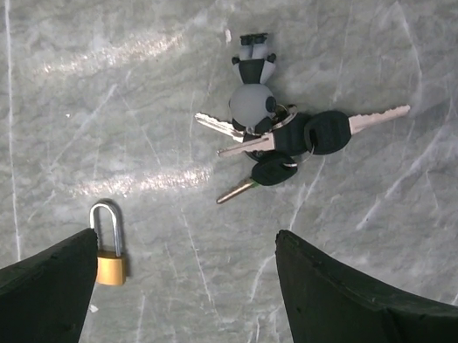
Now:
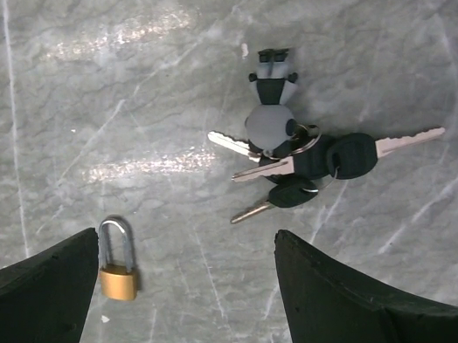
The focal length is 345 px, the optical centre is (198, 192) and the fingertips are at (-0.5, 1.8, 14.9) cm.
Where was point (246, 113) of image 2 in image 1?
[230, 94]
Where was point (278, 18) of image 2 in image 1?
[257, 6]
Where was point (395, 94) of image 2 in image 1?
[364, 75]
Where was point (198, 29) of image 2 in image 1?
[186, 16]
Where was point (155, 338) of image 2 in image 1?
[143, 326]
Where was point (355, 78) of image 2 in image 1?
[328, 61]
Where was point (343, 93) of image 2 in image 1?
[318, 75]
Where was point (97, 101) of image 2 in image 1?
[91, 86]
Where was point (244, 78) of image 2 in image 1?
[227, 62]
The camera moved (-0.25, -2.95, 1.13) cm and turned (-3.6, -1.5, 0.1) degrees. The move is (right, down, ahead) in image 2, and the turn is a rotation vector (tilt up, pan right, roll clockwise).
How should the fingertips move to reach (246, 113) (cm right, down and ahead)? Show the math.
Same point in image 1: (230, 94)
Lens distortion: small
With the camera's turn undone = (230, 94) rotated by (3.6, 1.5, -0.1) degrees = (240, 70)
Disparity in y = 70 - 113 = -43 px
Pixels from centre = 70 - 192 = -122 px
Depth = (focal length · move down - pixels from centre · move ahead) / disparity = (345 · (-2.95) - (-122) · 1.13) / (-43) = (-1017.75 - (-137.86)) / (-43) = -879.89 / (-43) = 20.5 cm
Right of the camera = (x - centre x) · depth / focal length = (246 - 198) · 20.5 / 345 = 2.9 cm
Down from the camera = (y - centre y) · depth / focal length = (113 - 192) · 20.5 / 345 = -4.7 cm
Offset = (right, down, depth) - fingertips = (2.9, -4.7, 20.5) - (-0.5, 1.8, 14.9) = (3.4, -6.5, 5.6) cm
Between the fingers? no
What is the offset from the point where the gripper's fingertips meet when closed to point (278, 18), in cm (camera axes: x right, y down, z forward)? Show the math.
Same point in image 1: (257, 6)
Lens distortion: small
With the camera's turn undone = (257, 6) rotated by (3.6, 1.5, -0.1) degrees = (268, -24)
Disparity in y = -24 - 18 = -42 px
Pixels from centre = -24 - 192 = -216 px
Depth = (focal length · move down - pixels from centre · move ahead) / disparity = (345 · (-2.95) - (-216) · 1.13) / (-42) = (-1017.75 - (-244.08)) / (-42) = -773.67 / (-42) = 18.4 cm
Right of the camera = (x - centre x) · depth / focal length = (278 - 198) · 18.4 / 345 = 4.3 cm
Down from the camera = (y - centre y) · depth / focal length = (18 - 192) · 18.4 / 345 = -9.3 cm
Offset = (right, down, depth) - fingertips = (4.3, -9.3, 18.4) - (-0.5, 1.8, 14.9) = (4.8, -11.1, 3.5) cm
Between the fingers? no
